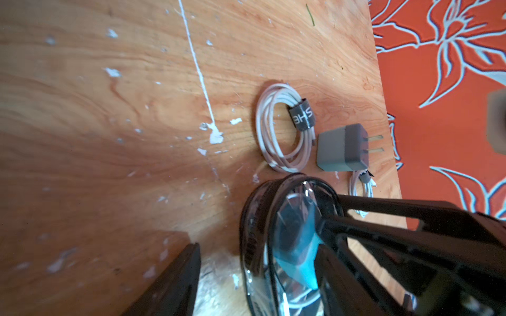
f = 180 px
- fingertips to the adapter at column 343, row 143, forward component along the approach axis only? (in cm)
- 10.4 centimetres
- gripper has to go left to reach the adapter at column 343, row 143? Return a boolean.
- false
